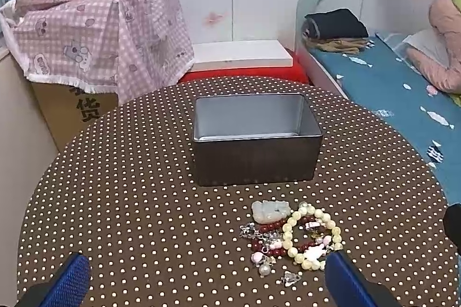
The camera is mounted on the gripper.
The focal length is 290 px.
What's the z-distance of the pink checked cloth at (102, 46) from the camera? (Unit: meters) Roughly 0.820 meters.
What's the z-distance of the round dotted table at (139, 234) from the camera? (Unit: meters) Roughly 0.307 meters.
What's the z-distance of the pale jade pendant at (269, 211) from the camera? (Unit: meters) Roughly 0.307 meters.
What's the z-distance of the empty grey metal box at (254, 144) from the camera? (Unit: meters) Roughly 0.308 meters.
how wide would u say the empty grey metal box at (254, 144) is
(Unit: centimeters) Roughly 14.4 centimeters.
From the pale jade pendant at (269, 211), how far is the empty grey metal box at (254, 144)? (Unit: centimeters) Roughly 7.4 centimeters.
